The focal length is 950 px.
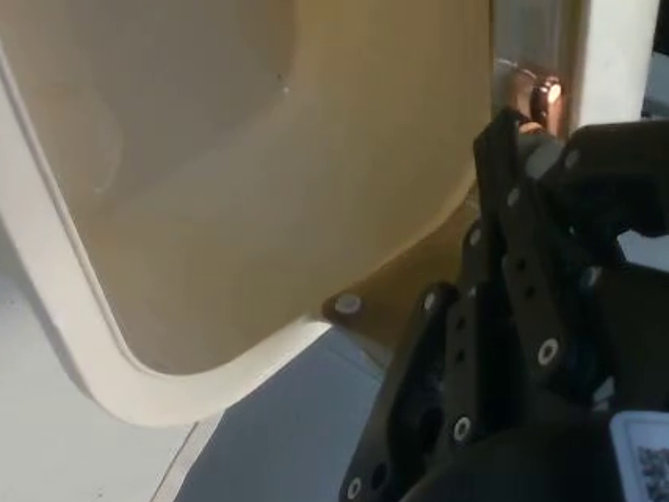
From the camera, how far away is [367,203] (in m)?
0.496

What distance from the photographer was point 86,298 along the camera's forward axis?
1.128 ft

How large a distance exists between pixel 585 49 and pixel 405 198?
0.224 meters

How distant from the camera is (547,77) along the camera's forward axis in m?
0.264

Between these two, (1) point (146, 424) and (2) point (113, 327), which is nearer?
(2) point (113, 327)

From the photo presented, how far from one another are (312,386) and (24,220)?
3.221ft

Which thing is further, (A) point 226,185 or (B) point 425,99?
(A) point 226,185

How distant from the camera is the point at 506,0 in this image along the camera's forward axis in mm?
260

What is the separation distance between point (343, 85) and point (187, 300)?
15.7 centimetres

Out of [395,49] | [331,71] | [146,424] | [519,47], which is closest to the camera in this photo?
[519,47]

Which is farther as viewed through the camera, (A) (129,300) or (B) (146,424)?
(A) (129,300)

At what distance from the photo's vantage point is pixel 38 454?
54.8 cm

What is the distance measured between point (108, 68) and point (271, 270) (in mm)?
125

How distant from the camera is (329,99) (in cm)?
54.2

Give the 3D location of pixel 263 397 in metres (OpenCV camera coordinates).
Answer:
(-0.095, 0.199, 1.293)

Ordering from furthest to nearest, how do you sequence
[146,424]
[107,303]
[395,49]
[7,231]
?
[395,49] → [146,424] → [107,303] → [7,231]

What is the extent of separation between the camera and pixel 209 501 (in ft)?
4.223

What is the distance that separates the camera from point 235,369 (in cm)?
41.7

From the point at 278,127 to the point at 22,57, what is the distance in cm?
15.1

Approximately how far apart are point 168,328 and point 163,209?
90 millimetres

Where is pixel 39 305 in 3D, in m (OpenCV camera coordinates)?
(-0.100, 0.019, 0.334)

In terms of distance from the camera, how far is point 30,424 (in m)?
0.534

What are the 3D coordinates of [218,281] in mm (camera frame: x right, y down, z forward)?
(-57, 15, 471)
